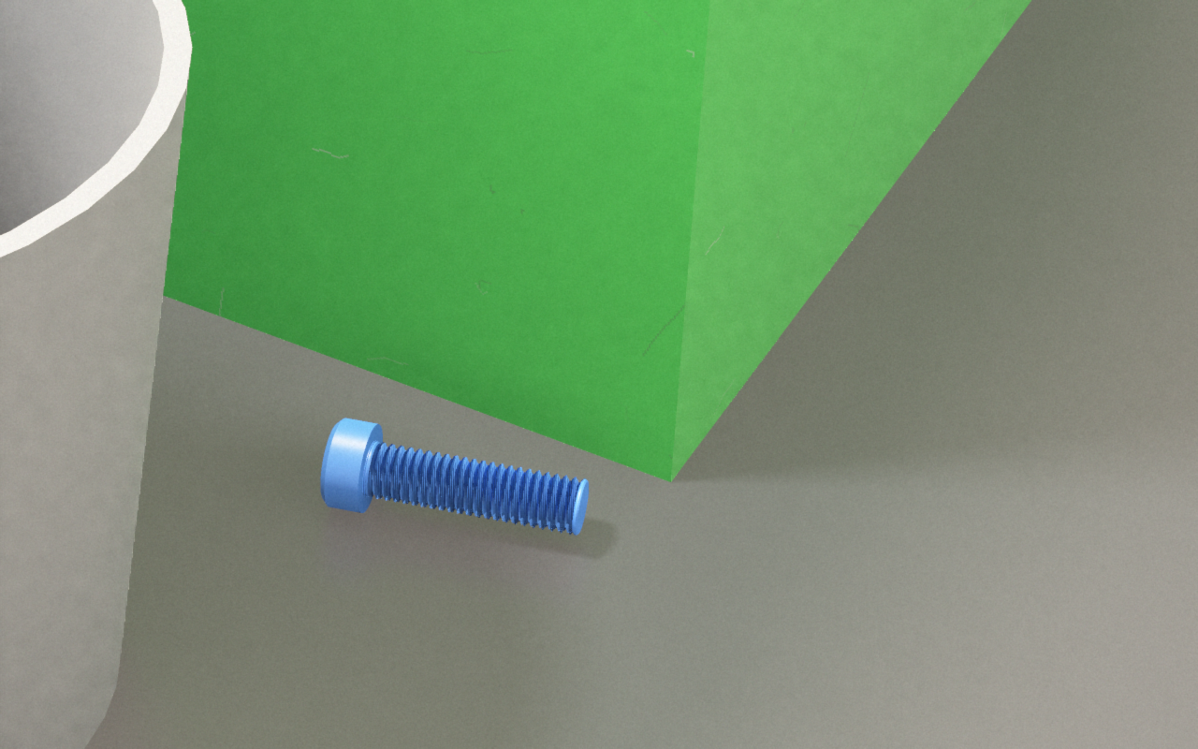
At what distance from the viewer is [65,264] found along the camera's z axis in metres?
0.280

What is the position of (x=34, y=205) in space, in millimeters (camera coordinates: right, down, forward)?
(-70, -21, 344)

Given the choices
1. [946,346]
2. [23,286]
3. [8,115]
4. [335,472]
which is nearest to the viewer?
[23,286]

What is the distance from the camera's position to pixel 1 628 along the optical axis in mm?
311

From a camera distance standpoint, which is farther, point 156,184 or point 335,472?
point 335,472

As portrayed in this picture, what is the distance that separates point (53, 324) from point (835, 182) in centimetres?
16.2

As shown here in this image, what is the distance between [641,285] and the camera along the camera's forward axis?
0.371 m

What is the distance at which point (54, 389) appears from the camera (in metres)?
0.291

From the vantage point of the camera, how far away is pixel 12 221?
348 mm

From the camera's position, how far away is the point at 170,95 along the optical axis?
0.964 ft

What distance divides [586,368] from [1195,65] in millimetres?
151

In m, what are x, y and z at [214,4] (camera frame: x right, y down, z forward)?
(-0.052, -0.050, 0.378)

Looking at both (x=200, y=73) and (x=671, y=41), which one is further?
(x=200, y=73)

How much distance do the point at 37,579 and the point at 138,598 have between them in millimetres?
56

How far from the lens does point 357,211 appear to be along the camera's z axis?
388 mm

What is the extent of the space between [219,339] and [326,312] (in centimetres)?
1.8

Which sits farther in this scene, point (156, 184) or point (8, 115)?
point (8, 115)

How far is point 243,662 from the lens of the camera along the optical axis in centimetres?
35.8

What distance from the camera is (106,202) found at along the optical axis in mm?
281

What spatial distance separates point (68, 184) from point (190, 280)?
0.074 metres

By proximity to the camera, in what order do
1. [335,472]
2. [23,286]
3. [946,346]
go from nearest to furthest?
[23,286] → [335,472] → [946,346]

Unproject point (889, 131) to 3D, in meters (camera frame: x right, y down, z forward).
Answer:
(0.046, -0.038, 0.434)

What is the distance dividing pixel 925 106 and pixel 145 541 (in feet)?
0.497
